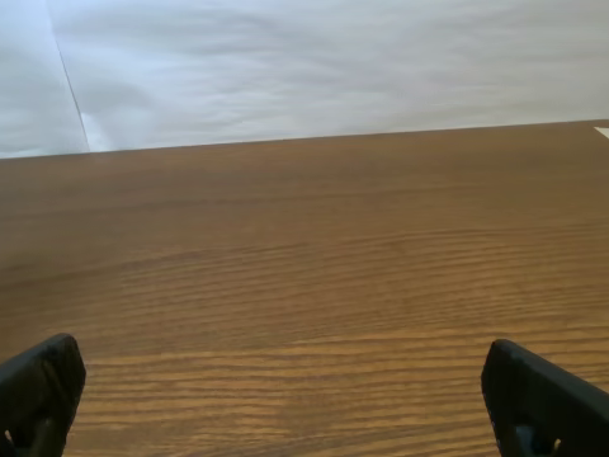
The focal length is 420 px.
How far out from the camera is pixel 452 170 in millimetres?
535

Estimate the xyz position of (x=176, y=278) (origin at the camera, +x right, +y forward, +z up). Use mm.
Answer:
(-115, 367, -45)

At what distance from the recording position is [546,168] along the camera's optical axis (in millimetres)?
539

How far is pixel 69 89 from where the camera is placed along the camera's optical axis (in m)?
0.55

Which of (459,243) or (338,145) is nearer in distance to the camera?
(459,243)

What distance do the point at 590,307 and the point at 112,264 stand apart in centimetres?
41.1

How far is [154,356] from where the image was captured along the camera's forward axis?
0.971 ft

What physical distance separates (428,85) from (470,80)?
6.1cm

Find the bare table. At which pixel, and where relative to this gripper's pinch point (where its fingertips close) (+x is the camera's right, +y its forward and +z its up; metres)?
(296, 255), offset (-0.003, 0.295, 0.006)

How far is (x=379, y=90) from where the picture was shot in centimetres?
60.3

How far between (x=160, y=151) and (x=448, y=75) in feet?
1.40

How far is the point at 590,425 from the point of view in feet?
0.23

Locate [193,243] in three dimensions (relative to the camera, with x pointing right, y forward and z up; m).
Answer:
(-0.112, 0.413, -0.015)

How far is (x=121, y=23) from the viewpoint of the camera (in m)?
0.51

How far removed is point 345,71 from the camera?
0.58 m

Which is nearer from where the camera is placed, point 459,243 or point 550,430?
point 550,430

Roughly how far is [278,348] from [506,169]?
0.39m

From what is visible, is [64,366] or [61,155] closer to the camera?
[64,366]
